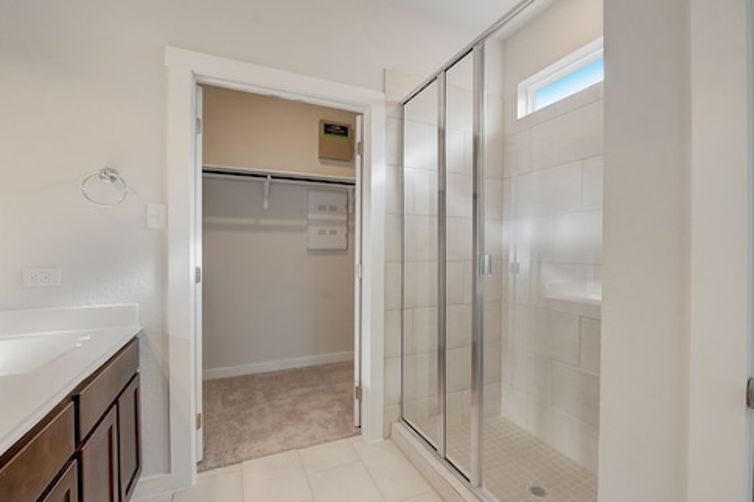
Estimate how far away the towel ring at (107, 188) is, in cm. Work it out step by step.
Opposite edges: (80, 187), (128, 187)
True size ≈ 22.5 cm
Size in pixels = 128 - 80 = 48 px
Focal length ≈ 350 px
Distance from the camera = focal length × true size / size in pixels = 350 × 22.5 / 48 = 164.1 cm
